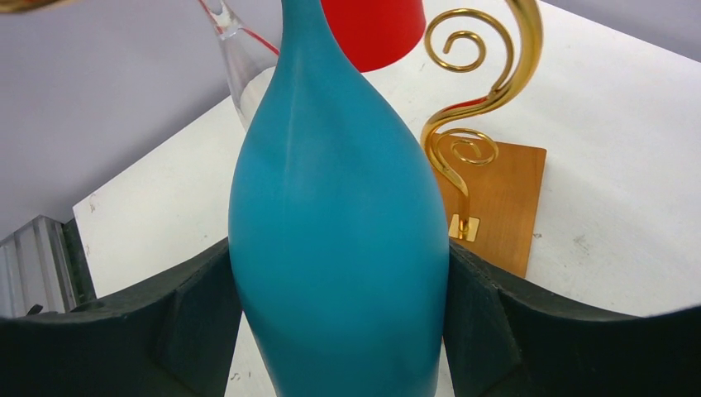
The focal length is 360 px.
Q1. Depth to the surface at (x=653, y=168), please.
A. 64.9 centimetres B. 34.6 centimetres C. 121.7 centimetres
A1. B

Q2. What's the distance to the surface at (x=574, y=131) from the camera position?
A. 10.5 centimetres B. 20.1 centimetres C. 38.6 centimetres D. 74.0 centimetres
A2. C

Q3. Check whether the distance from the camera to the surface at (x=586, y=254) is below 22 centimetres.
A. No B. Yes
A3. A

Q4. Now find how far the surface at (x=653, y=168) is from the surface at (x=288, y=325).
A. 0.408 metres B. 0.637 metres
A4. A

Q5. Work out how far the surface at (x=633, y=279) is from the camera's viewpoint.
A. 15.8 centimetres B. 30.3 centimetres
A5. B

